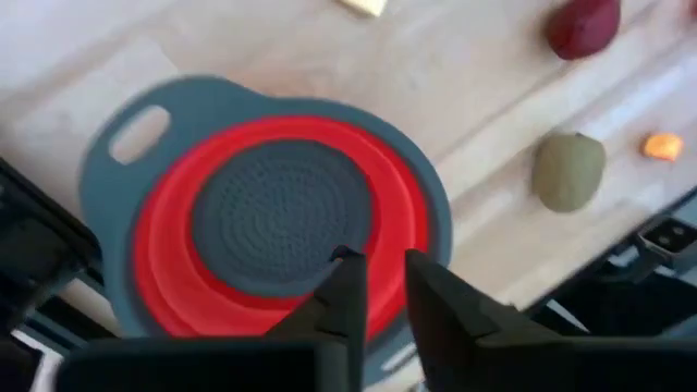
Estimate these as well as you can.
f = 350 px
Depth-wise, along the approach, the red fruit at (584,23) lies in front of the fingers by 18 cm.
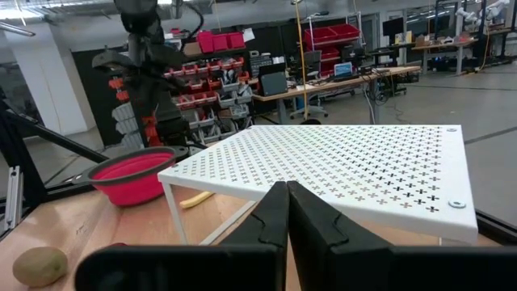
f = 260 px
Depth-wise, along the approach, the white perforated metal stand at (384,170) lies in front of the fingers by 13 cm.
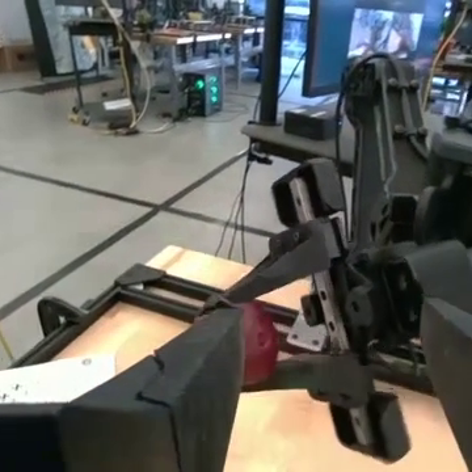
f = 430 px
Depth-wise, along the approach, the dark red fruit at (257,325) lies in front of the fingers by 9 cm.
